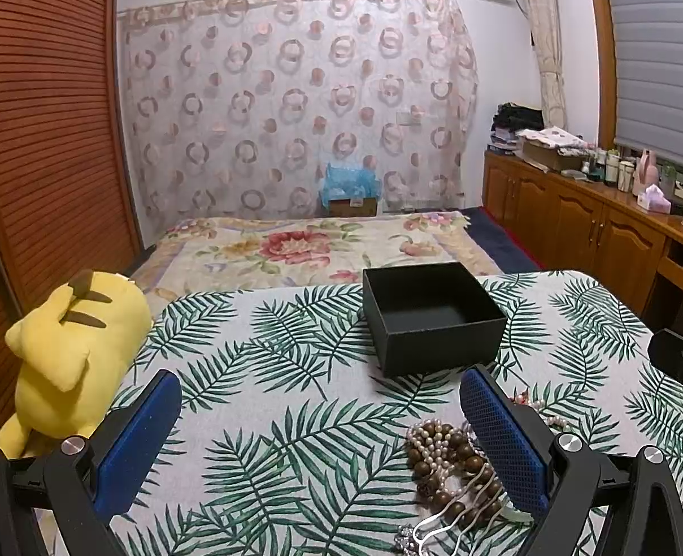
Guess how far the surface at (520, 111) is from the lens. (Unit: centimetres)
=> 187.5 centimetres
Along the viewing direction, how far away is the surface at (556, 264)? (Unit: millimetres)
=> 1612 millimetres
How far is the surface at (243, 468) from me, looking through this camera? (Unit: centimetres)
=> 24.0 centimetres
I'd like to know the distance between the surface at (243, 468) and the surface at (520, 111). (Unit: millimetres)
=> 2405 millimetres
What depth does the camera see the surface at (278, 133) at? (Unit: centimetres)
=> 201.3 centimetres
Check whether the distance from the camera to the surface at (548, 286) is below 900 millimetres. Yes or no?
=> yes
